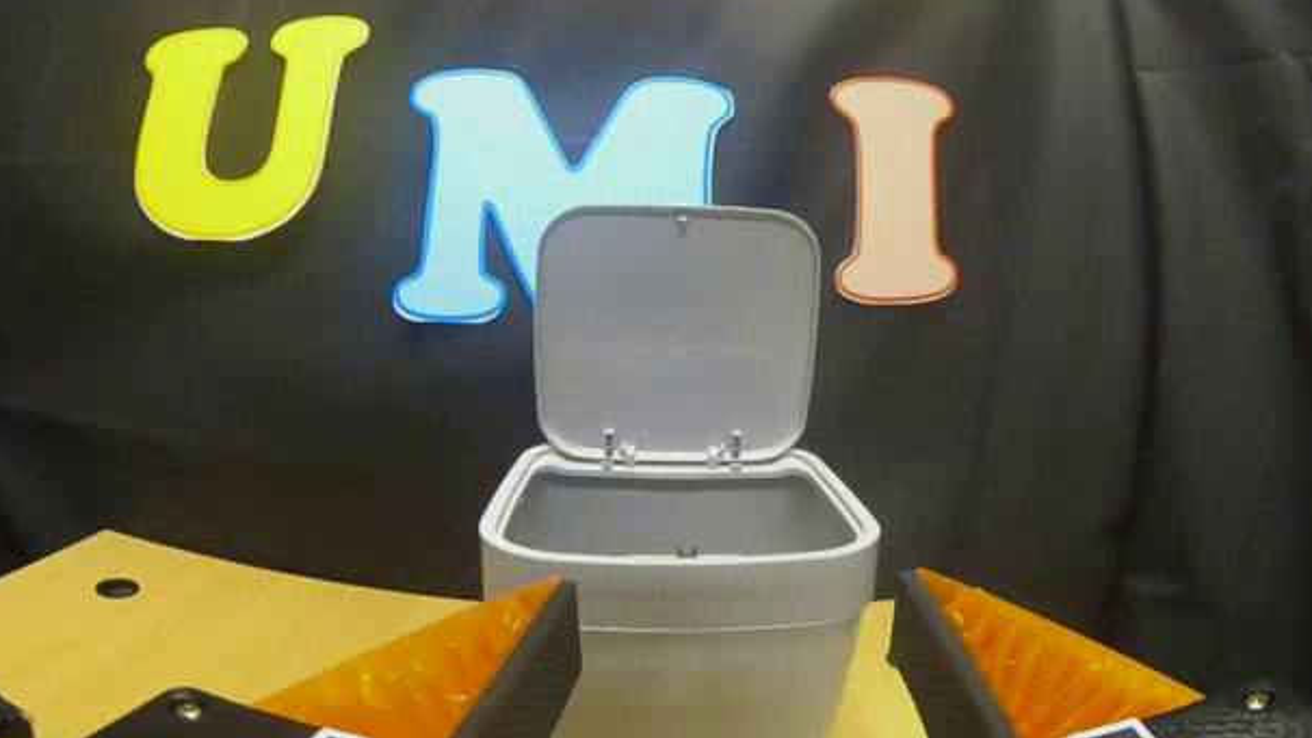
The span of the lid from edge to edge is 20.1cm.
